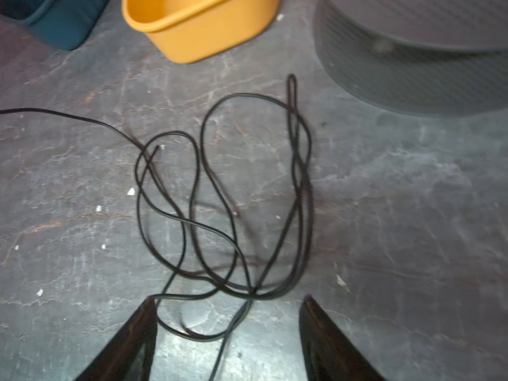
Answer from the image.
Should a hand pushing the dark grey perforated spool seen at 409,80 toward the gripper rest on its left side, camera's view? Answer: no
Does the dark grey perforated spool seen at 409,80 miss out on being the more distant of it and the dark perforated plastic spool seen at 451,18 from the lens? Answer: no
